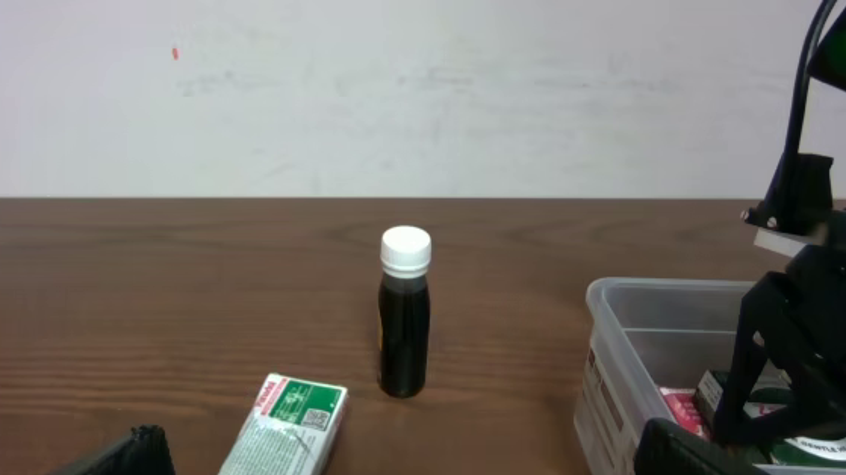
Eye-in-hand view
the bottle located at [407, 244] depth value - 28.7 centimeters
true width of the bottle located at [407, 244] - 3.1 centimeters
